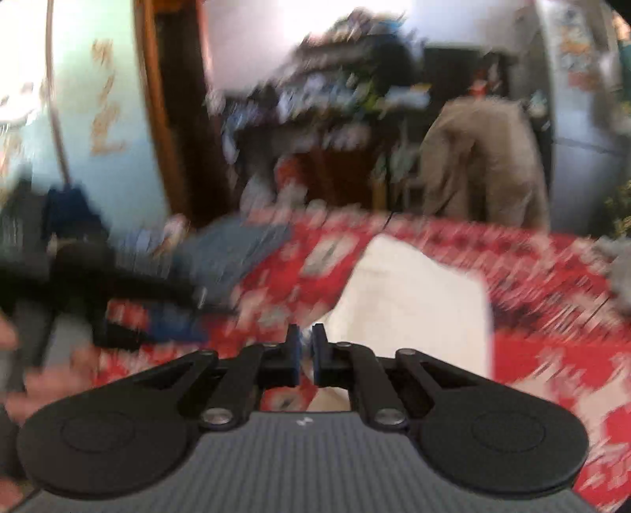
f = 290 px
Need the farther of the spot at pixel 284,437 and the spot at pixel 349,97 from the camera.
The spot at pixel 349,97.
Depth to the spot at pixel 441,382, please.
Roughly 7.0 cm.
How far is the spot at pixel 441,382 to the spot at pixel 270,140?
Roughly 246.3 cm.
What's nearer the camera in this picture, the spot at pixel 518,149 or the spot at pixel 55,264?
The spot at pixel 55,264.
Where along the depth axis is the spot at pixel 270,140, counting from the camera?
Roughly 228.8 cm.
